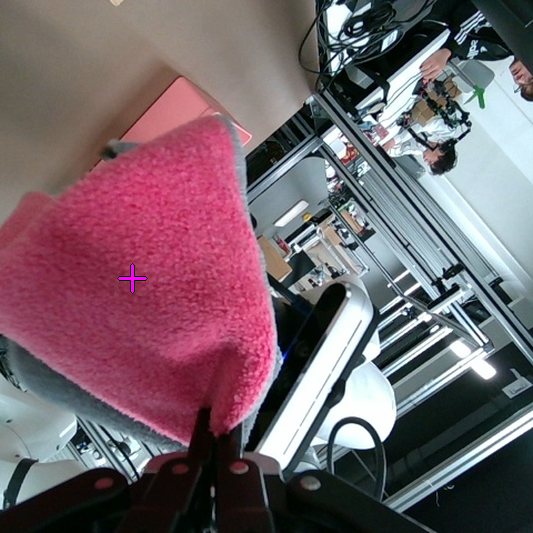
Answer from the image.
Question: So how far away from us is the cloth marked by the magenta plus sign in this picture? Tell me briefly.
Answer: 147 mm from the camera.

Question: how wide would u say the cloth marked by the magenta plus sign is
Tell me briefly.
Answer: 87 mm or so.

